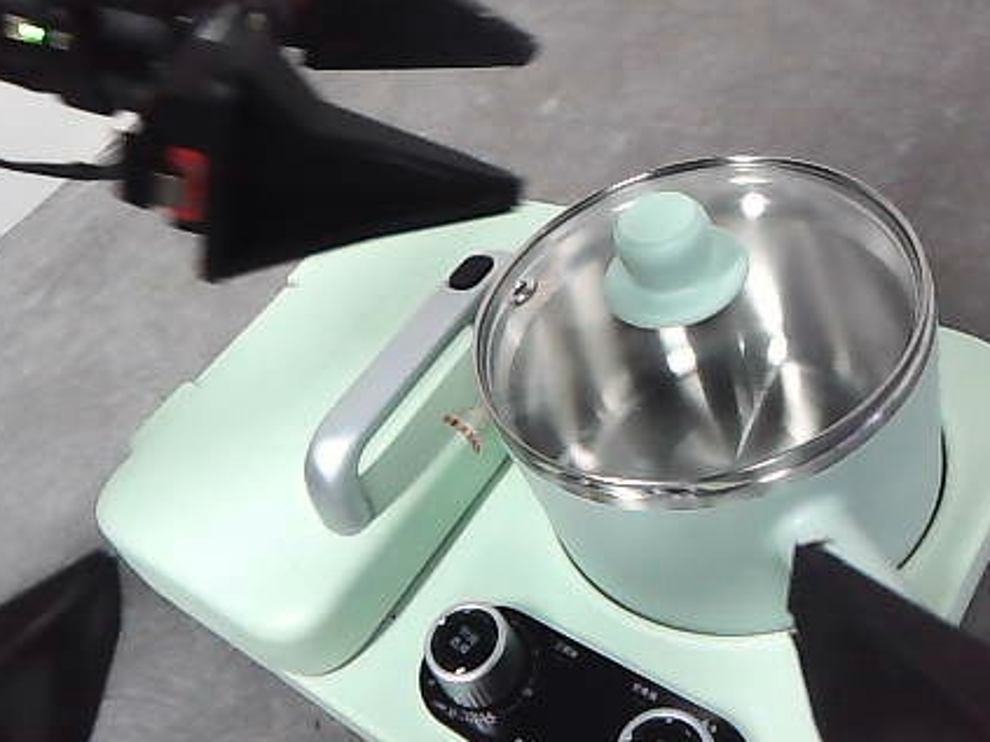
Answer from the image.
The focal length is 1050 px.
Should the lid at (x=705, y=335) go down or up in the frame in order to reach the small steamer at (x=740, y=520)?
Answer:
down
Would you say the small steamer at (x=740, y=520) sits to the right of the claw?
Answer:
yes
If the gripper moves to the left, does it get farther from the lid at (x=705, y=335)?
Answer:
yes
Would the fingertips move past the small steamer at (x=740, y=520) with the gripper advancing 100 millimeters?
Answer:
no
